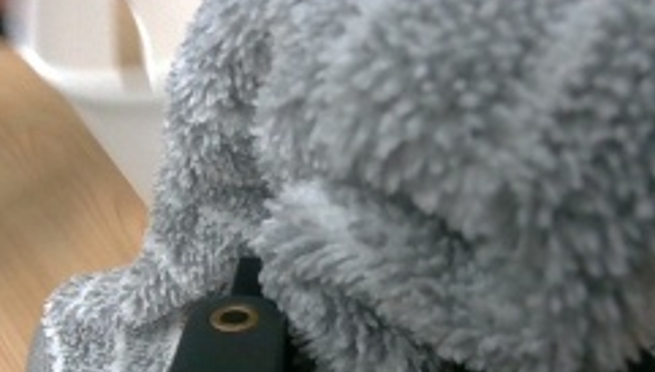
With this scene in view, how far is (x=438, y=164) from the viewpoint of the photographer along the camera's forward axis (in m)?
0.065

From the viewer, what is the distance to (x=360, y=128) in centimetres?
6.7

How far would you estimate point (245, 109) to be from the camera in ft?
0.263

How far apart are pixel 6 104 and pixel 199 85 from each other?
0.350 m

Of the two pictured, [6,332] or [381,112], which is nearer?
[381,112]

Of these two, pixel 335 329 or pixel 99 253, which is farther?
pixel 99 253

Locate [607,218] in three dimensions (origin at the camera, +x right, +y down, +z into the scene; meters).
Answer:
(0.029, 0.003, 0.061)

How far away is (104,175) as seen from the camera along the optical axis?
30.8 cm

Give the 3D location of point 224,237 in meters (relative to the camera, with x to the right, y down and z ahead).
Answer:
(-0.016, 0.008, 0.090)

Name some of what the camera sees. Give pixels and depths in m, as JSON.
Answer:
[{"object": "grey striped fleece cloth", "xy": [496, 131], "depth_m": 0.063}]

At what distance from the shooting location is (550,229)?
62 mm

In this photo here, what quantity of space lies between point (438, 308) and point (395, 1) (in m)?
0.035

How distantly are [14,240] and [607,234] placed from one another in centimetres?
29.5

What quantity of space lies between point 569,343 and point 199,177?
0.176 ft

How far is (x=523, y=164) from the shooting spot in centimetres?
6.2

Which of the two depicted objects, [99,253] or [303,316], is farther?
[99,253]

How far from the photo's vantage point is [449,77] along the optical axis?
0.063 meters

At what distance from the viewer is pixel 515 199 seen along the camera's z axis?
63 millimetres
